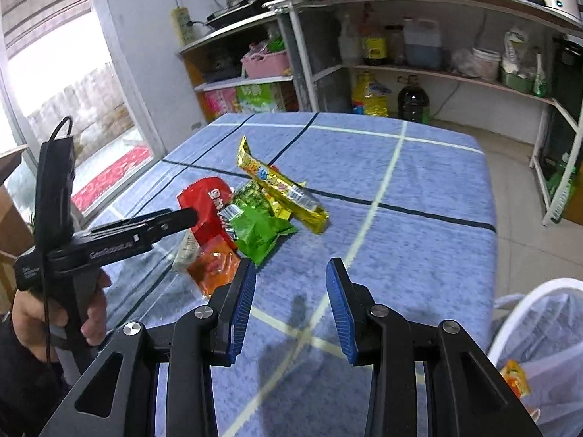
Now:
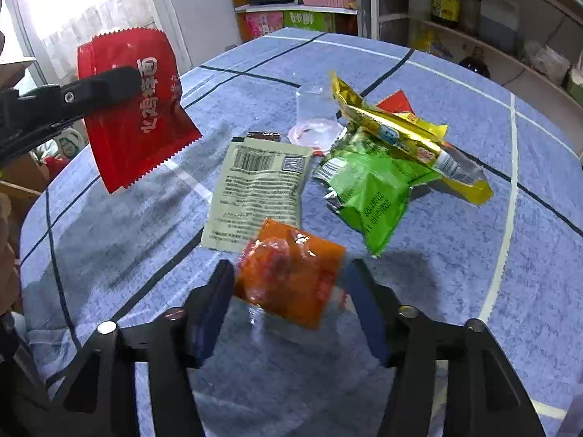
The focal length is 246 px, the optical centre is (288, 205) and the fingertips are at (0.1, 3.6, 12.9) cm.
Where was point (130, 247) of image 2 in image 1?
[126, 288]
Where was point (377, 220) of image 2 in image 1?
[256, 250]
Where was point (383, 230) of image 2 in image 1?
[258, 258]
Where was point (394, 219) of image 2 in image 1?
[266, 250]
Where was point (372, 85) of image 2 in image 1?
[274, 159]
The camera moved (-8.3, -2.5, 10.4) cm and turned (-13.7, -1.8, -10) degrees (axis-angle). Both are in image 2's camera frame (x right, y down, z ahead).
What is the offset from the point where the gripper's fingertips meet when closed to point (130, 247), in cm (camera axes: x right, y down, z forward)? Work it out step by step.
Match in image 1: (126, 288)
Lens distortion: too large to triangulate
Depth ≈ 14.9 cm
Right of the camera ≈ -11.5 cm
Down from the camera ≈ 3.1 cm
From the fingertips = (right, down, depth) − fingertips = (-11.5, 3.1, 14.9) − (0.1, 3.6, 12.9) = (-11.6, -0.5, 2.0) cm
Would the fingertips close on that exact spot? no
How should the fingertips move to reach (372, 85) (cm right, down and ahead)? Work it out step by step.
Match in image 1: (274, 159)
Lens distortion: too large to triangulate
Depth ≈ 23.3 cm
Right of the camera ≈ 9.1 cm
Down from the camera ≈ -13.0 cm
From the fingertips = (right, down, depth) − fingertips = (9.1, -13.0, 23.3) − (0.1, 3.6, 12.9) = (9.0, -16.6, 10.4) cm
Would the fingertips close on that exact spot? no
